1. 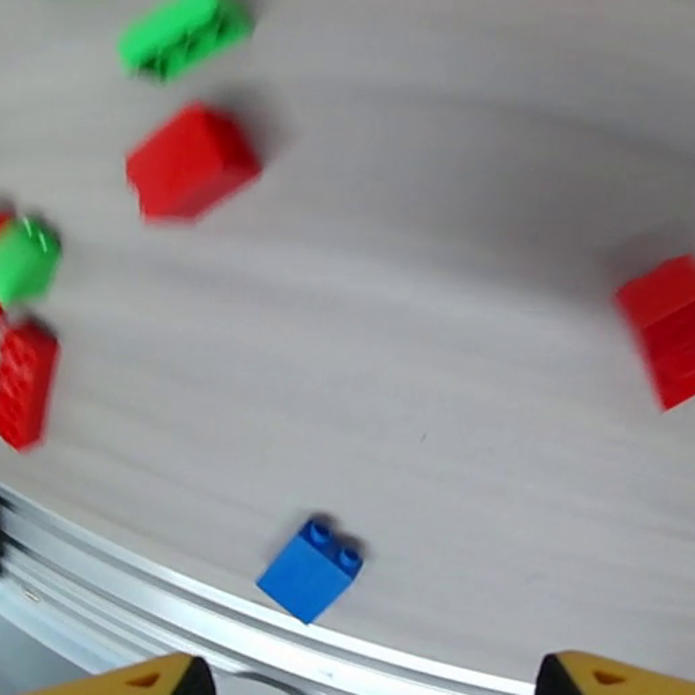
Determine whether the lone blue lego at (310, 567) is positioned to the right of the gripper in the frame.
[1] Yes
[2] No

[2] No

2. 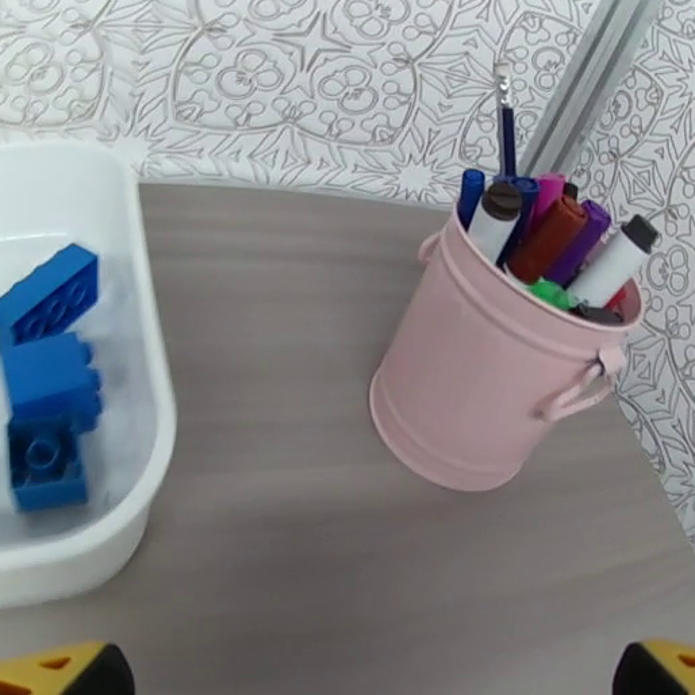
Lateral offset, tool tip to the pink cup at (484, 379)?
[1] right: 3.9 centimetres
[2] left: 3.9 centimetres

[1] right: 3.9 centimetres

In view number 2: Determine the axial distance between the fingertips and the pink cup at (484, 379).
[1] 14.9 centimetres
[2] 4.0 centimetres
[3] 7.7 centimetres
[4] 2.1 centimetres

[1] 14.9 centimetres

